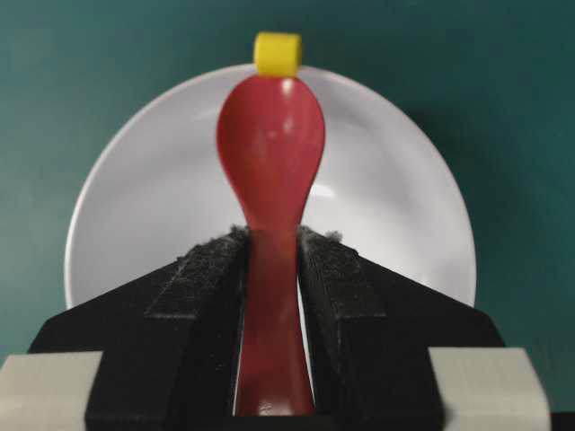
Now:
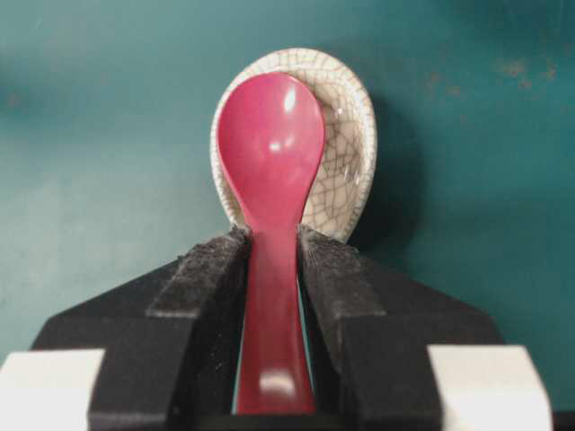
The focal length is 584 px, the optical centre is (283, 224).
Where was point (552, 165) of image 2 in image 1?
out of view
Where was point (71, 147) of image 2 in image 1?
out of view
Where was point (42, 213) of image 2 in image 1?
out of view
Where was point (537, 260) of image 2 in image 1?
out of view
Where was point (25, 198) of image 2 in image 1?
out of view
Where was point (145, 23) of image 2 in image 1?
out of view
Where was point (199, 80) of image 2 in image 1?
out of view
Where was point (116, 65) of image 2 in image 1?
out of view
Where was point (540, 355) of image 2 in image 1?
out of view
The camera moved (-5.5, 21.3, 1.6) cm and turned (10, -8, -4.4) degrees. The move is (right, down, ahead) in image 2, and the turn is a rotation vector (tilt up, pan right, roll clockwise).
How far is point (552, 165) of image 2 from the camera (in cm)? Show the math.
Same point in image 1: out of view, so can't triangulate
Depth ≈ 21.7 cm
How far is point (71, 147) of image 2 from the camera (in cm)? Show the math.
Same point in image 1: out of view, so can't triangulate
Depth ≈ 27.7 cm
